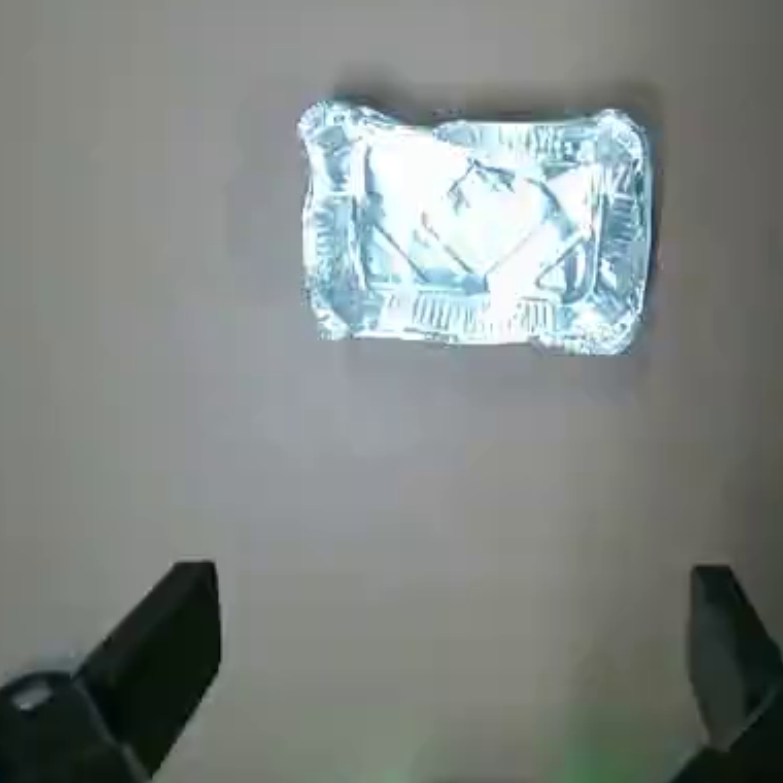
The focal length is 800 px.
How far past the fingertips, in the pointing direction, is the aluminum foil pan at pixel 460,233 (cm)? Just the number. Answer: 40.2
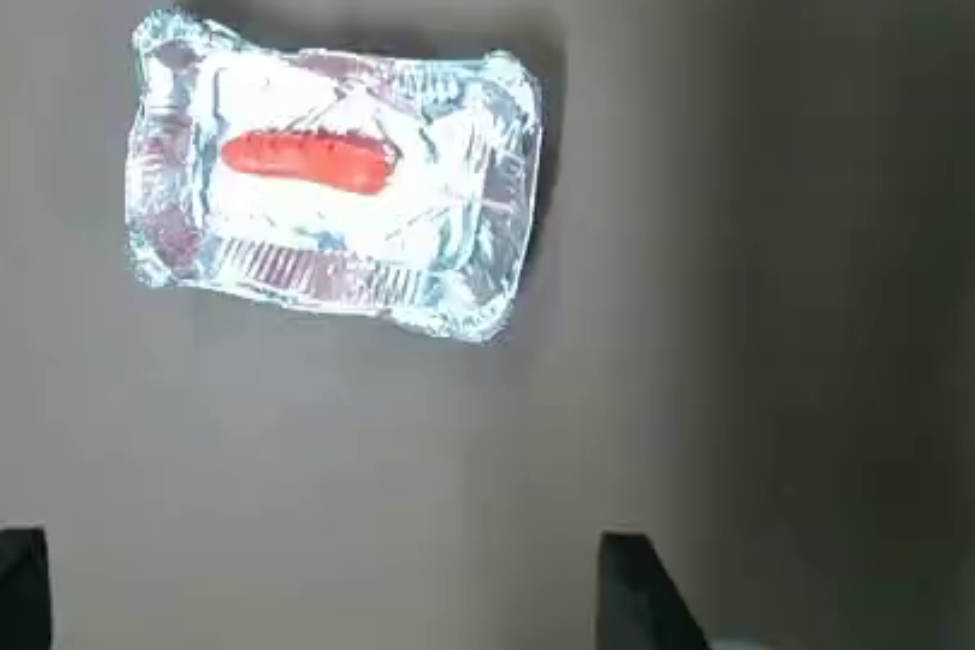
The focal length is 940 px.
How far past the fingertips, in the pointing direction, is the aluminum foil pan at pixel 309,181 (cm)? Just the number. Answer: 39.2
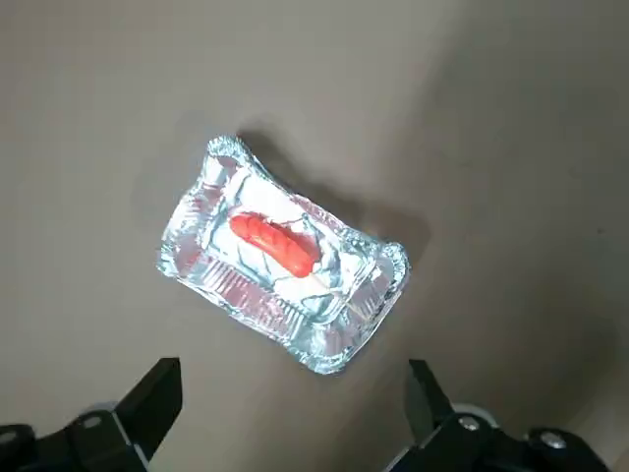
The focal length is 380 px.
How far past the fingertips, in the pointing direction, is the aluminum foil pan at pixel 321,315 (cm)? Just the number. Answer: 24.7
